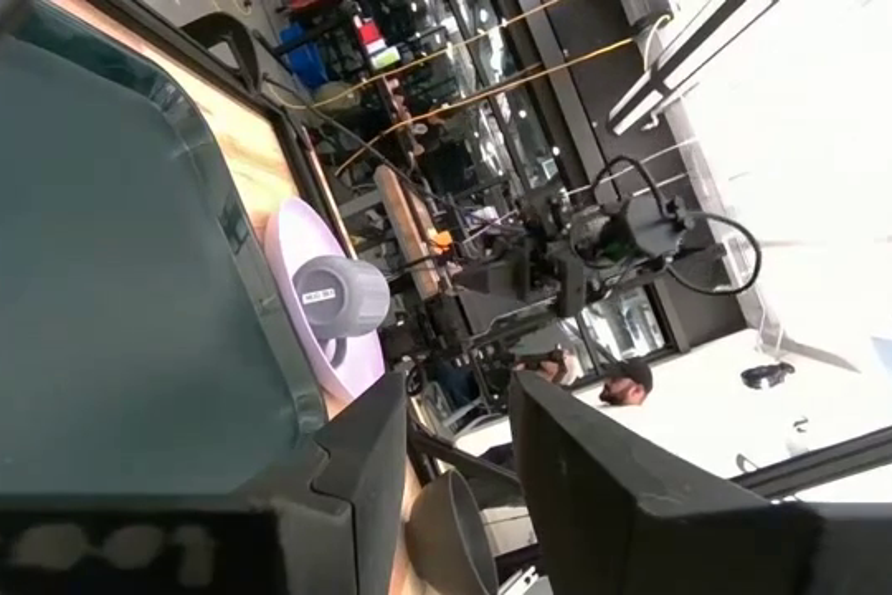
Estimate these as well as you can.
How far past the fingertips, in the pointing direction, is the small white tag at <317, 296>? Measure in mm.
410 mm.

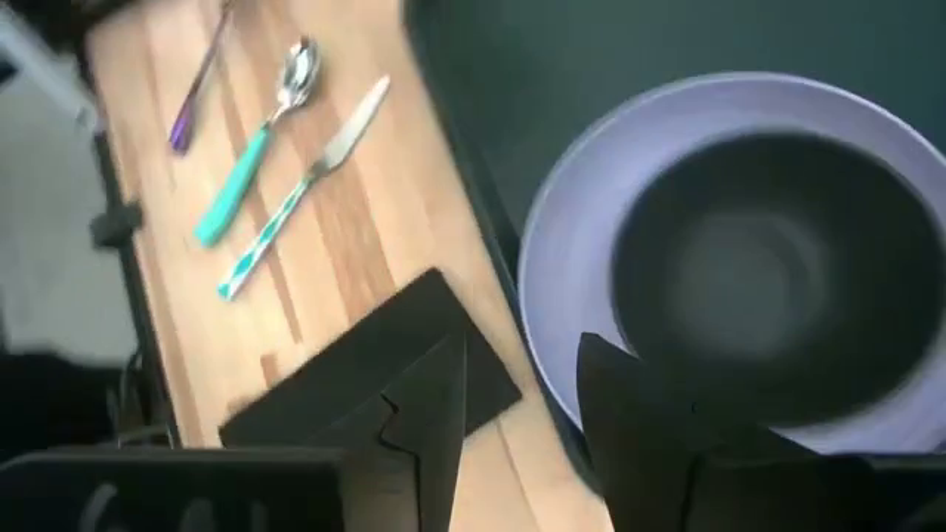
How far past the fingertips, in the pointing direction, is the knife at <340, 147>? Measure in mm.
312 mm.

